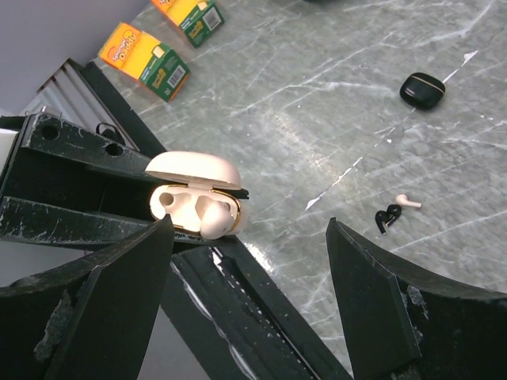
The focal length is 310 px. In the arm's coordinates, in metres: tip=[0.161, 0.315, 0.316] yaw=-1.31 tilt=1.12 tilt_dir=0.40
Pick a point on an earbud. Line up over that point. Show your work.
Earbud: at (217, 221)
Going straight down, the gripper lands at: (316, 248)
Gap right in the picture ≈ -0.016 m
Gap up in the picture ≈ 0.003 m
Picture right, in the arm's axes = (cos(yaw), sin(yaw)) = (cos(-1.31), sin(-1.31)) = (0.258, -0.966)
Picture up, in the arm's axes = (-sin(yaw), cos(yaw)) = (0.966, 0.258)
Move = gap right × picture right + gap up × picture up = -0.016 × (0.258, -0.966) + 0.003 × (0.966, 0.258) = (-0.001, 0.016) m
New position = tip + move = (0.161, 0.315) + (-0.001, 0.016) = (0.160, 0.331) m
Distance to move = √((-0.001)² + 0.016²) = 0.016 m
Lined up already (within 0.02 m)? 0.016 < 0.02, so yes
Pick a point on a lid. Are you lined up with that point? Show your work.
Lid: at (178, 166)
Going straight down, the gripper lands at: (316, 248)
Gap right in the picture ≈ -0.034 m
Gap up in the picture ≈ 0.030 m
Picture right, in the arm's axes = (cos(yaw), sin(yaw)) = (cos(-1.31), sin(-1.31)) = (0.258, -0.966)
Picture up, in the arm's axes = (-sin(yaw), cos(yaw)) = (0.966, 0.258)
Move = gap right × picture right + gap up × picture up = -0.034 × (0.258, -0.966) + 0.030 × (0.966, 0.258) = (0.020, 0.041) m
New position = tip + move = (0.161, 0.315) + (0.020, 0.041) = (0.181, 0.356) m
Distance to move = √(0.020² + 0.041²) = 0.046 m
Lined up (within 0.02 m)? 0.046 ≥ 0.02, so no
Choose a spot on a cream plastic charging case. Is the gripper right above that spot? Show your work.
Cream plastic charging case: at (201, 173)
Going straight down, the gripper lands at: (316, 248)
Gap right in the picture ≈ -0.021 m
Gap up in the picture ≈ 0.025 m
Picture right, in the arm's axes = (cos(yaw), sin(yaw)) = (cos(-1.31), sin(-1.31)) = (0.258, -0.966)
Picture up, in the arm's axes = (-sin(yaw), cos(yaw)) = (0.966, 0.258)
Move = gap right × picture right + gap up × picture up = -0.021 × (0.258, -0.966) + 0.025 × (0.966, 0.258) = (0.019, 0.027) m
New position = tip + move = (0.161, 0.315) + (0.019, 0.027) = (0.180, 0.342) m
Distance to move = √(0.019² + 0.027²) = 0.033 m
Lined up (within 0.02 m)? 0.033 ≥ 0.02, so no
